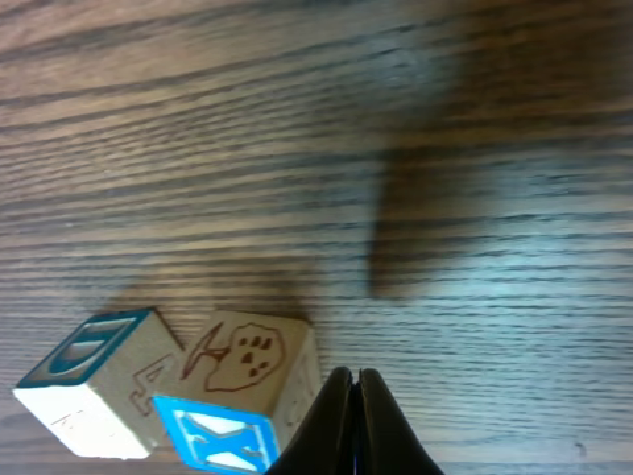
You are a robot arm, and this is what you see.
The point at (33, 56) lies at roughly 10 centimetres from the camera.
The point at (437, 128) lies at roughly 8 centimetres from the camera.
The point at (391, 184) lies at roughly 9 centimetres from the camera.
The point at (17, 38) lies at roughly 10 centimetres from the camera.
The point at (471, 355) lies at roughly 11 centimetres from the camera.
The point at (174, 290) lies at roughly 13 centimetres from the camera.
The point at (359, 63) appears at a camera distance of 8 centimetres.
